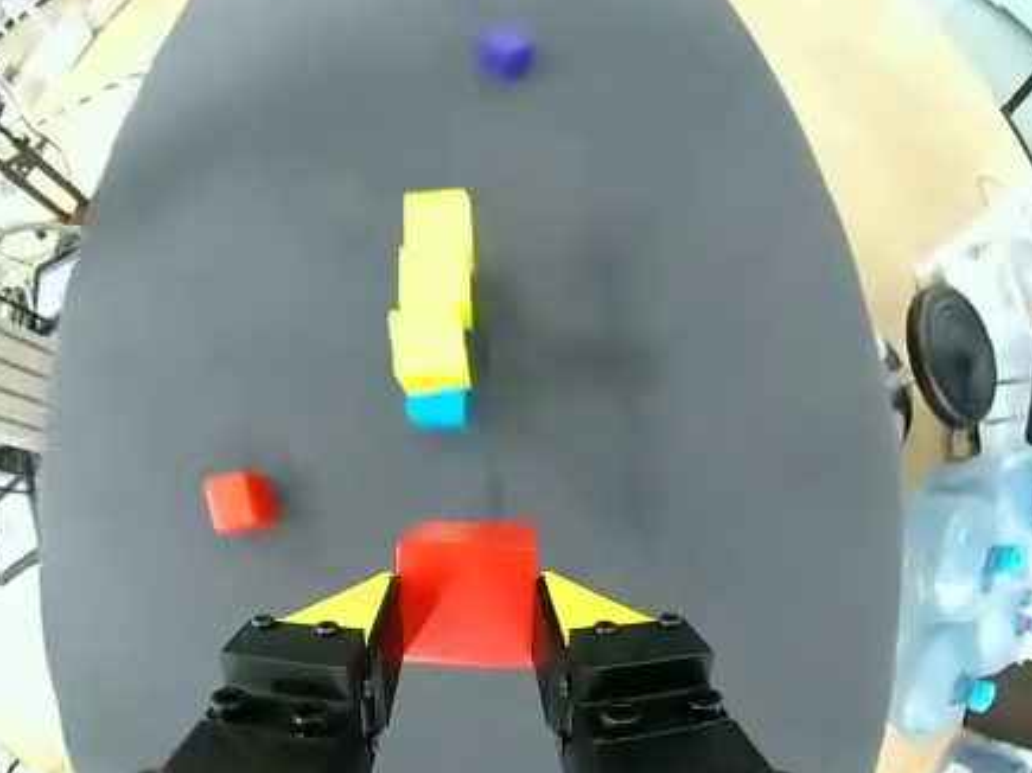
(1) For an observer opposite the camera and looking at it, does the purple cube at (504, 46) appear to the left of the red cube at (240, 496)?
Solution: yes
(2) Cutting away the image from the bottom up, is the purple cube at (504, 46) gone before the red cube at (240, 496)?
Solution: no
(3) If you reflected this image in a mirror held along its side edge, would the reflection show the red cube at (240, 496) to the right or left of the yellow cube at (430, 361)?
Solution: right
